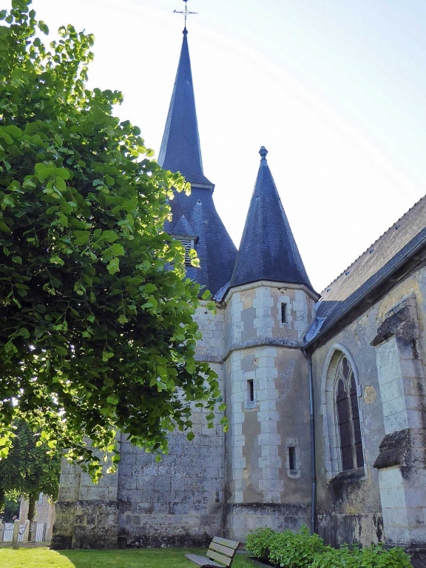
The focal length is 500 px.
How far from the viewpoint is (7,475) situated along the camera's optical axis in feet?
89.9

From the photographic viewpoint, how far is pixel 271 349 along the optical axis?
14.4m

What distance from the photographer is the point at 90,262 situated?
522cm

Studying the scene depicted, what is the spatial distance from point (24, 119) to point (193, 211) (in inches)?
611

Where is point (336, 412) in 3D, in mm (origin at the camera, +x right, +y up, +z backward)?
(3186, -3336, -12779)

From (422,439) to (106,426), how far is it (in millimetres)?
5512

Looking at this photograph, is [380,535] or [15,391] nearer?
[15,391]

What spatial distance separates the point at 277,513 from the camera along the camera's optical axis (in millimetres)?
12443

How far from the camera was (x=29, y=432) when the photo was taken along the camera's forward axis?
28638mm

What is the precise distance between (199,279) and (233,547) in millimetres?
11586

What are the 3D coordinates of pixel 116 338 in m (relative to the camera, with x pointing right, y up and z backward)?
(-1.11, -0.63, -5.68)

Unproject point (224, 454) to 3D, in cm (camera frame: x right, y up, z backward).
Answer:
(35, -523, -1500)

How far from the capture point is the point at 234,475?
43.9 ft

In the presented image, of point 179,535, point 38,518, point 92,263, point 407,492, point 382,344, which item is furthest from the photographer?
point 38,518

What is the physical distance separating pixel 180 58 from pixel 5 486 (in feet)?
86.8

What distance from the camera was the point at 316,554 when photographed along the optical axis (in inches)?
304

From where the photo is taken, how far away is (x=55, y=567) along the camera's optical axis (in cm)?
943

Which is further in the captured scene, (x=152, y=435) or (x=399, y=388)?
(x=399, y=388)

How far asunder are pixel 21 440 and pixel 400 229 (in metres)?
24.3

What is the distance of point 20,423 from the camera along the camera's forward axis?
27.8m

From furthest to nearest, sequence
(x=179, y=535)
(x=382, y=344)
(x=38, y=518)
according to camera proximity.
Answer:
(x=38, y=518), (x=179, y=535), (x=382, y=344)

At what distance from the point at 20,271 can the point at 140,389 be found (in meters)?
1.92

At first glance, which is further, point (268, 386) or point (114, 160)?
point (268, 386)
